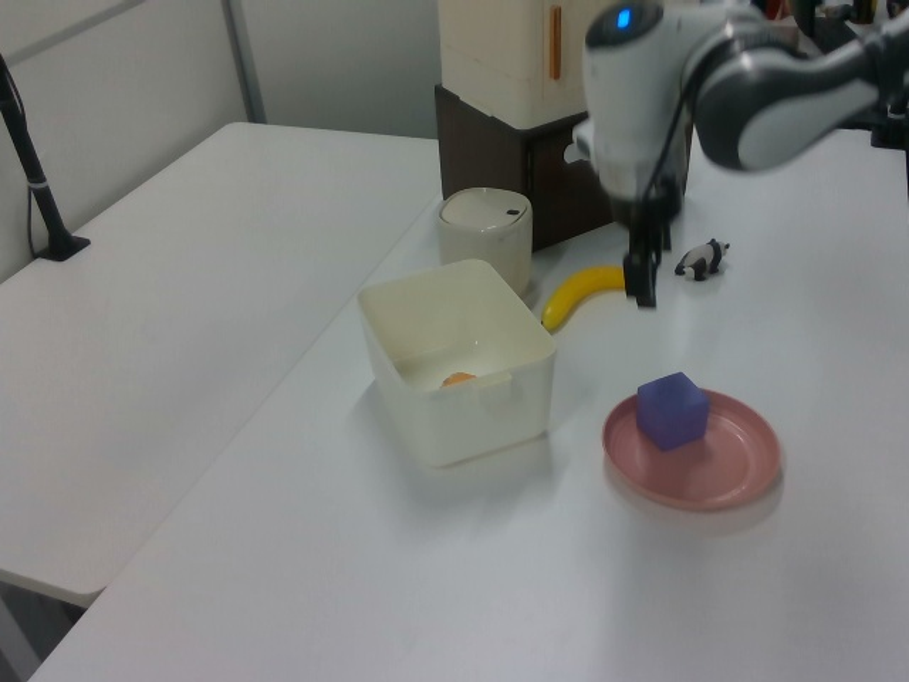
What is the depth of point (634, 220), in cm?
89.9
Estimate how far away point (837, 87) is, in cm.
69.9
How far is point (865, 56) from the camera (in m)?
0.690
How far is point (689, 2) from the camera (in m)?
0.757
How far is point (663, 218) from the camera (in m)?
0.894
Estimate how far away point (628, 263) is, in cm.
90.7
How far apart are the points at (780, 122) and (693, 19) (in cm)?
12.6
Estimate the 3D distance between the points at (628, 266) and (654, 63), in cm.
22.8
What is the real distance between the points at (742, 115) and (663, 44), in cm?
9.8
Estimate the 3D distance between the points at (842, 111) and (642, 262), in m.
0.246
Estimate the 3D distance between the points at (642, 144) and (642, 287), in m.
0.180
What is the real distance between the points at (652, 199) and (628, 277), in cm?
9.1
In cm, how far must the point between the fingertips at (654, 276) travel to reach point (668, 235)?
5.1
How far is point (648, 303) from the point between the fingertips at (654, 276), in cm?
5.9
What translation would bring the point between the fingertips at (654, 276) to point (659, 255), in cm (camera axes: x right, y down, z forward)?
-1.2, -1.7, -7.8
